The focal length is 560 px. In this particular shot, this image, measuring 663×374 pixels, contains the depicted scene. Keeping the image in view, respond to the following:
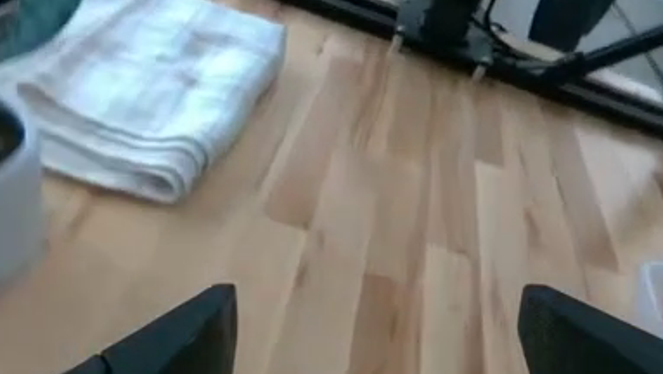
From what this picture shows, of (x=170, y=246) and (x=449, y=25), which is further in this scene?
(x=449, y=25)

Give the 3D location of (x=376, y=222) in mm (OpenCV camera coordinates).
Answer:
(35, 28, 429)

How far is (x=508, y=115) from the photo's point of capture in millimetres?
644

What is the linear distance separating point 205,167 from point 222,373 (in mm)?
318

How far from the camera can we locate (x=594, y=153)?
63.6cm

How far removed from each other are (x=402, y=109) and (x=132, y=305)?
1.165 ft

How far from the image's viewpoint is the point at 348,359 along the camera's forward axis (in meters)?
0.326

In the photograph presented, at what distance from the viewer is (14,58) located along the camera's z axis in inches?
9.03

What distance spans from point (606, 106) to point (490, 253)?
15.26 inches

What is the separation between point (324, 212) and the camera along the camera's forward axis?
42.2 centimetres

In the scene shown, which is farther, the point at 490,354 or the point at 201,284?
the point at 490,354

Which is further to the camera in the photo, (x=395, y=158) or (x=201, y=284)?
(x=395, y=158)

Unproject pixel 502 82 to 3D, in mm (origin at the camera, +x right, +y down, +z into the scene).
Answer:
(217, -132, 713)

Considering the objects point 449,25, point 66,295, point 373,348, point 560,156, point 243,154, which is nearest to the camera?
point 66,295

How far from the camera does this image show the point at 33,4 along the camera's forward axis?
237 mm

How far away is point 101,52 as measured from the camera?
456 millimetres

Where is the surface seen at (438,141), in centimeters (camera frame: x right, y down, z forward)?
(10.6, -4.5, 55.3)

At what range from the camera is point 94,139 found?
384 millimetres

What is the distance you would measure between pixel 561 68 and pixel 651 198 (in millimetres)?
202

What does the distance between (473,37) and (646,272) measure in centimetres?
41.2

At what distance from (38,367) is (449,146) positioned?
40.1cm

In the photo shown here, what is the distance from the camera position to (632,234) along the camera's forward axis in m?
0.523

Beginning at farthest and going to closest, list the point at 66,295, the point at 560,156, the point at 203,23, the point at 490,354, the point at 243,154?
the point at 560,156, the point at 203,23, the point at 243,154, the point at 490,354, the point at 66,295
